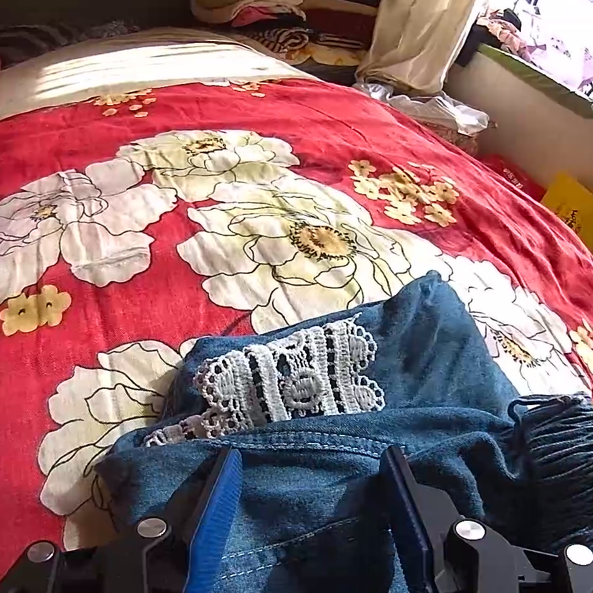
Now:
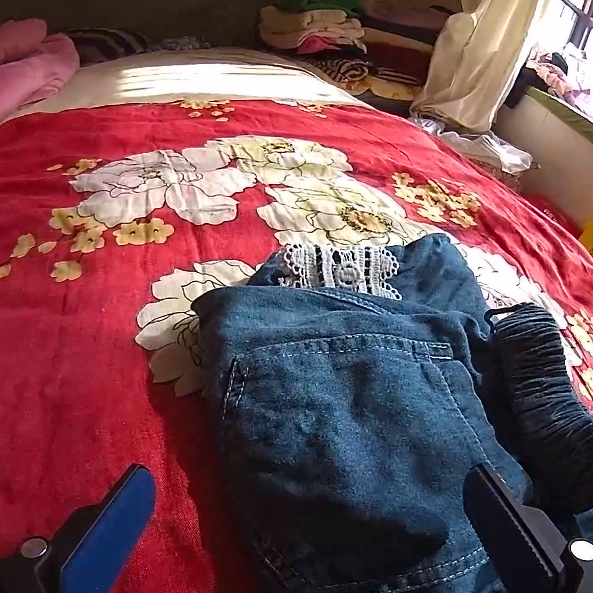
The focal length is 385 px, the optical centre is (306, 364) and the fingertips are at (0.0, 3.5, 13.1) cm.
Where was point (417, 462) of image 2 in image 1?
out of view
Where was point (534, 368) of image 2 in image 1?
[580, 518]
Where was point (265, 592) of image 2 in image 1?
out of view
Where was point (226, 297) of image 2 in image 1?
[137, 468]
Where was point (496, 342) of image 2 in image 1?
[531, 480]
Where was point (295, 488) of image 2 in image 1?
out of view
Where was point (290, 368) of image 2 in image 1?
[245, 592]
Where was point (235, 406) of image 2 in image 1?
out of view
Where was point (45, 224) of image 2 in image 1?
out of view
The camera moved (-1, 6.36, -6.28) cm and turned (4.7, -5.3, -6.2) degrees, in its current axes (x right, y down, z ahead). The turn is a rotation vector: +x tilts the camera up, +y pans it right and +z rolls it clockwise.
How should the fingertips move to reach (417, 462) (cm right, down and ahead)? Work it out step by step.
In image 1: out of view, so can't triangulate
Depth ~ 12.5 cm
Right of the camera ~ 3.8 cm
Down from the camera ~ 3.3 cm
From the fingertips = (right, down, depth) - fingertips = (3.8, 3.3, 12.5) - (0.0, 3.5, 13.1) = (3.8, -0.2, -0.6) cm
Would the fingertips close on that exact spot? maybe
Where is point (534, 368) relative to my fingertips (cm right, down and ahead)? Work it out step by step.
In image 1: (580, 518)
Lens distortion: too large to triangulate
Depth ~ 15.2 cm
Right of the camera ~ 10.3 cm
Down from the camera ~ 0.2 cm
From the fingertips = (right, down, depth) - fingertips = (10.3, 0.2, 15.2) - (0.0, 3.5, 13.1) = (10.3, -3.3, 2.1) cm
Would the fingertips close on that exact spot? no
